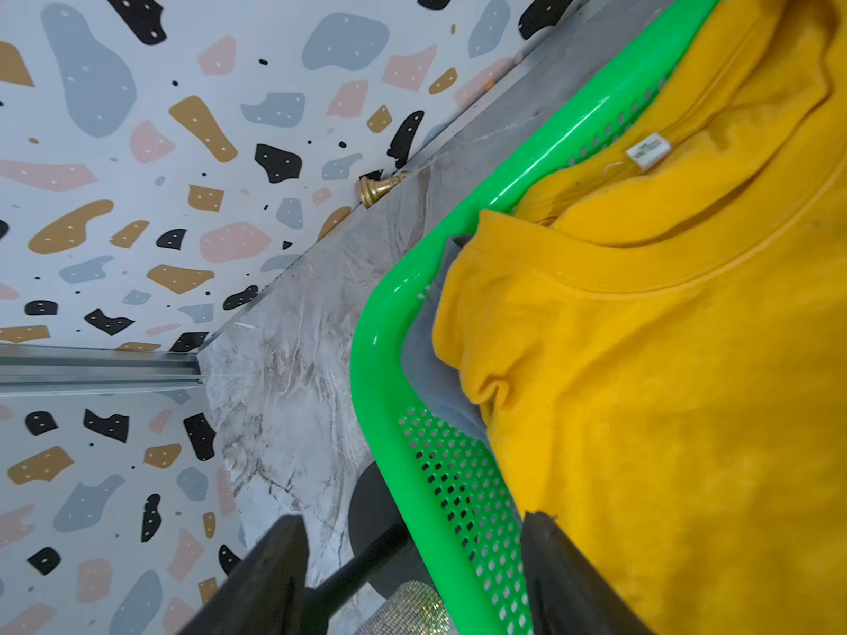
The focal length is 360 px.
**Question:** does the gripper's pointing line pass within 2 in of the grey t-shirt near (426, 373)
Yes or no?
**Answer:** Yes

**Question:** Tool tip moves 9 in along its heading. Still short of the grey t-shirt near (426, 373) afterwards? Yes or no?
**Answer:** No

